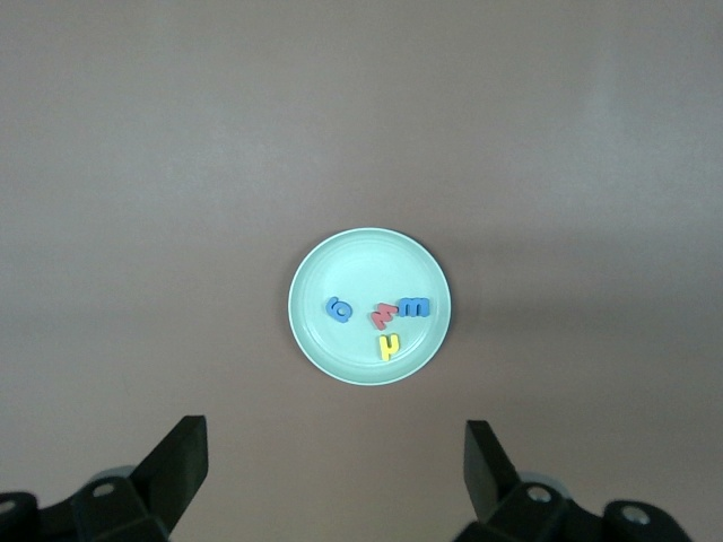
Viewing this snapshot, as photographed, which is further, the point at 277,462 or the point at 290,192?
the point at 277,462

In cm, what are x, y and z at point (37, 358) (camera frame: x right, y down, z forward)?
(-43.7, 11.1, 58.0)

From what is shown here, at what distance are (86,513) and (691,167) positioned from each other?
662 mm

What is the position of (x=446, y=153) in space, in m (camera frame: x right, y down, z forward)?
(0.100, -0.150, 0.532)

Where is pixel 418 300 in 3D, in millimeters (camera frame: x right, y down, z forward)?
(67, 32, 552)

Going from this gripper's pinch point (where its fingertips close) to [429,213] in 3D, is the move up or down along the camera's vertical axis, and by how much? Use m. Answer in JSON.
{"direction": "up", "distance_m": 0.139}

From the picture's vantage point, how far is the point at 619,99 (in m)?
0.52

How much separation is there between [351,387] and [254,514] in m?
0.24

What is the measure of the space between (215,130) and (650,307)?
0.59m

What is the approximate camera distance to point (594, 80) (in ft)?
1.70

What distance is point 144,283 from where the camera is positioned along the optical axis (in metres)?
0.56

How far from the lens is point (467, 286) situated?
21.99 inches

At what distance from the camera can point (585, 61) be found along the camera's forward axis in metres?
0.51

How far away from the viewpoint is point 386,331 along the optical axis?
0.56 metres

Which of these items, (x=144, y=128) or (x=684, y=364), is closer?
(x=144, y=128)

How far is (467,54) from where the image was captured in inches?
20.23

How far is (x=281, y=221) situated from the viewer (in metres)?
0.55

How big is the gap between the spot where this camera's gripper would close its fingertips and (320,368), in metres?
0.39

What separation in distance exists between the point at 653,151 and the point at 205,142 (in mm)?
548

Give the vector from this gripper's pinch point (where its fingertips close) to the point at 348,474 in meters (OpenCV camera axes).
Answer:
(-0.012, 0.213, 0.439)

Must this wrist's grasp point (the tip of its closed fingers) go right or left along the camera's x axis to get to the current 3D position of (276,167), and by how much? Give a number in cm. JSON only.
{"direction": "left", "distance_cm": 9.9}

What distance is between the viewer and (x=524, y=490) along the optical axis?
0.354 ft

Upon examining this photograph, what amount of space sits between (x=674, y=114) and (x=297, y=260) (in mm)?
492

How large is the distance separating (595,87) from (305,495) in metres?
0.65
